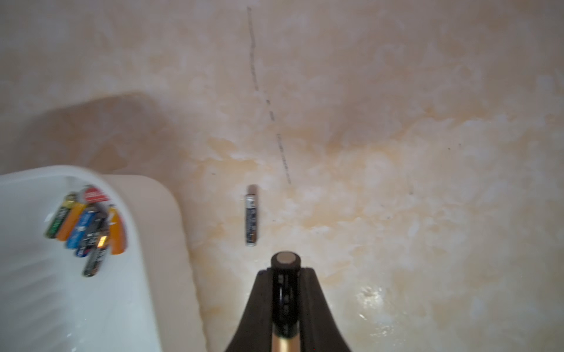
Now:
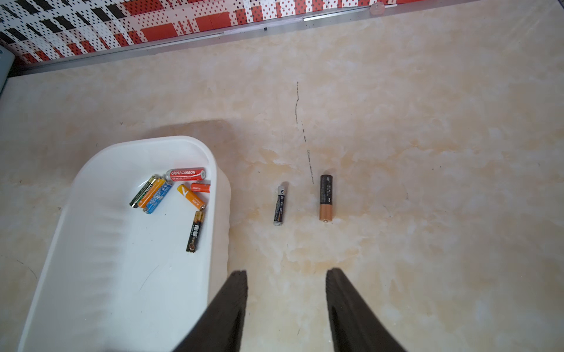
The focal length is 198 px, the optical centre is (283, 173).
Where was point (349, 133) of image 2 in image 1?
[337, 100]
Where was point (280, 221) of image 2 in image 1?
[254, 241]
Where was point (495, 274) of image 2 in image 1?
[499, 270]
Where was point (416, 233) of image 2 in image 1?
[417, 235]
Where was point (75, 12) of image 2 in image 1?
out of view
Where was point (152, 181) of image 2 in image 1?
[67, 205]
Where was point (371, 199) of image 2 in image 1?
[365, 198]
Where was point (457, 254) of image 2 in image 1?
[462, 254]
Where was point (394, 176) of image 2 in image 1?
[397, 163]
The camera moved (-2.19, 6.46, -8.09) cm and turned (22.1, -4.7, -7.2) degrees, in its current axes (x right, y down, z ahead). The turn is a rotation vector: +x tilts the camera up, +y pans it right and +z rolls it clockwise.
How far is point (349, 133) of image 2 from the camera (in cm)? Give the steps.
Same point in image 1: (337, 100)
Lens distortion: small
With the camera's turn undone = (337, 100) rotated by (-22.1, 4.7, 7.2) degrees = (355, 186)
Parallax in y = 186 - 133 = 53 px
Pixels from centre = 186 - 173 = 13 px
Depth = (focal length × move down - pixels from centre × move ahead) / parallax = (198 × 6.46 - 13 × (-8.09)) / 53 = (1279.08 - (-105.17)) / 53 = 1384.25 / 53 = 26.1 cm
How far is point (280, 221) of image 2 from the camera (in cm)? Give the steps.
Same point in image 1: (254, 241)
Lens distortion: small
With the camera's turn undone = (254, 241) rotated by (-22.1, 4.7, 7.2) degrees = (250, 339)
Parallax in y = 339 - 221 = 118 px
Pixels from centre = 339 - 173 = 166 px
Depth = (focal length × move down - pixels from centre × move ahead) / parallax = (198 × 6.46 - 166 × (-8.09)) / 118 = (1279.08 - (-1342.94)) / 118 = 2622.02 / 118 = 22.2 cm
